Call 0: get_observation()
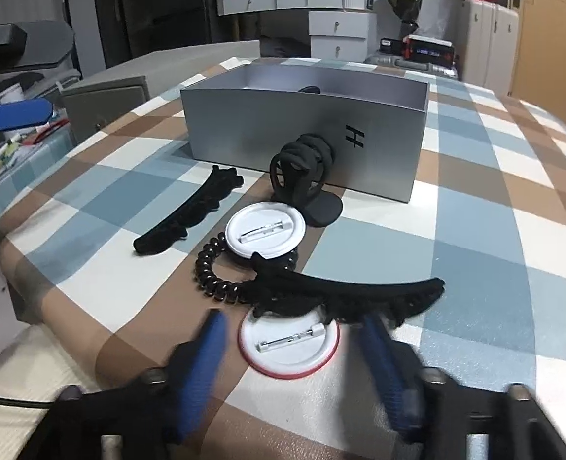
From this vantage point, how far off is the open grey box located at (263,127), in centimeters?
Roughly 20.3 centimetres
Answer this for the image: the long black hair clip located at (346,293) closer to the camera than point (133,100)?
Yes
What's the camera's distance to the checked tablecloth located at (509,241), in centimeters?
Roughly 15.6 centimetres
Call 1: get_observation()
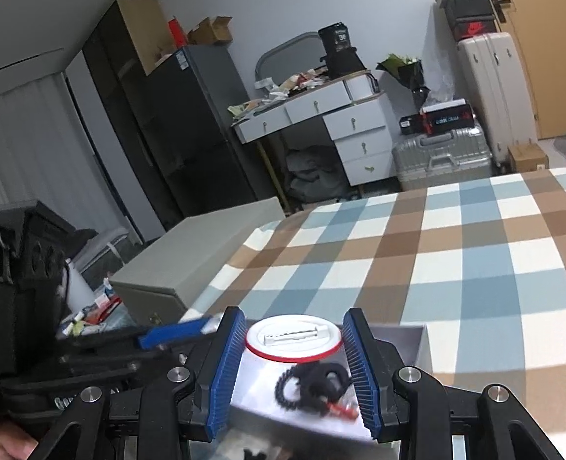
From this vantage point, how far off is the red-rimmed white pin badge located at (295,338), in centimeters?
Roughly 12.1 centimetres
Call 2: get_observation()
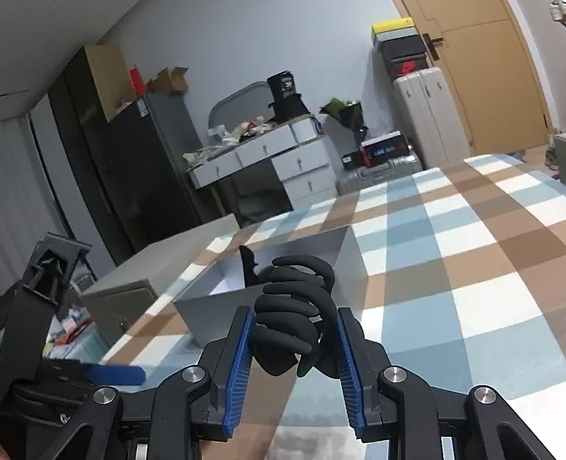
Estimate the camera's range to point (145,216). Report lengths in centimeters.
Roughly 233.7 centimetres
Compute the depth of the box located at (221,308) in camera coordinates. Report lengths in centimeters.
Roughly 27.6 centimetres
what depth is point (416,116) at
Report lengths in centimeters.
Roughly 147.2 centimetres
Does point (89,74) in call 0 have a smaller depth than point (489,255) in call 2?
No
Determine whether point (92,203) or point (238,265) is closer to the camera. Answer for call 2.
Point (238,265)
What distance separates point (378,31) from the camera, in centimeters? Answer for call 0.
Roughly 162.3 centimetres
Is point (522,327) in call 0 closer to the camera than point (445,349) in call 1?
Yes
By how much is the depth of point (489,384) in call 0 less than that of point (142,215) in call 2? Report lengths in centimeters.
224.6 centimetres
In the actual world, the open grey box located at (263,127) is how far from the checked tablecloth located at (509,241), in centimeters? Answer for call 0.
Roughly 18.3 centimetres
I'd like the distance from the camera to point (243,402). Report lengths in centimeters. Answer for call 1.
Roughly 27.3 centimetres
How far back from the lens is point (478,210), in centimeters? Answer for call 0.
Roughly 18.1 centimetres
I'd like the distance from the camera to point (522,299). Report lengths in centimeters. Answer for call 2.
Roughly 17.2 centimetres
